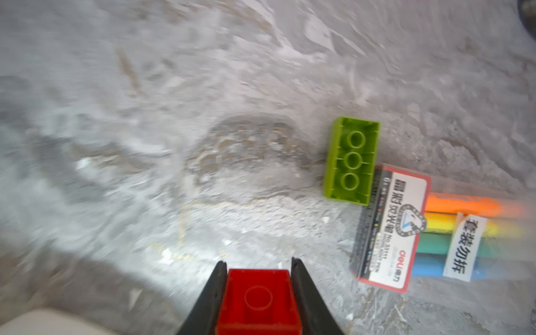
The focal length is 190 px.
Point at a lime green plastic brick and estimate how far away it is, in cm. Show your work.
Location: (352, 151)
Opposite edges: (345, 200), (357, 119)
Apparent size = sqrt((357 - 345)^2 + (200 - 119)^2) = 82 px
Real size ≈ 6.4 cm
Depth = focal length * real size / apparent size = 190 * 6.4 / 82 = 14.8 cm
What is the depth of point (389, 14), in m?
0.172
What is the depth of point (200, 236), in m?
0.179
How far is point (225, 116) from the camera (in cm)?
17.8
